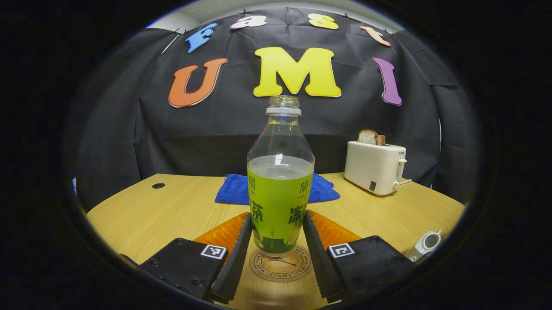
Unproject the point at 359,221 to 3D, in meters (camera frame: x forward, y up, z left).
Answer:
(0.211, -0.149, -0.169)

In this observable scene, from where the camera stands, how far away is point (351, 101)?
1.463 feet

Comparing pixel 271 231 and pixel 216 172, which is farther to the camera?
pixel 216 172

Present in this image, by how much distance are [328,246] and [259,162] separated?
0.086m

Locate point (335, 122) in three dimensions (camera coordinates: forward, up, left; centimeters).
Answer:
(46.5, 14.7, -22.4)

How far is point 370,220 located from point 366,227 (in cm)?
2.9

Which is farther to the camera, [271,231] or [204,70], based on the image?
[204,70]

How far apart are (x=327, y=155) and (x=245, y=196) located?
13.51 inches

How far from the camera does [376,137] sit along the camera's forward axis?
13.20 inches

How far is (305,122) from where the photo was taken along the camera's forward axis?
18.23 inches

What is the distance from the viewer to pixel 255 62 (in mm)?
421

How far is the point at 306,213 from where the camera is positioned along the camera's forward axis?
13.1 centimetres

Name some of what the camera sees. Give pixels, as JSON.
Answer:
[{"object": "coaster", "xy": [280, 264]}, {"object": "upright water bottle", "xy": [280, 189]}]

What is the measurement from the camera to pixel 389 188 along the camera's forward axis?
0.273m

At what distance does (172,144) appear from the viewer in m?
0.449

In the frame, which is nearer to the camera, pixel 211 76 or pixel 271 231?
pixel 271 231

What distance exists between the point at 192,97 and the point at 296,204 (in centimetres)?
57.2

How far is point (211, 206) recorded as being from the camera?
0.908ft
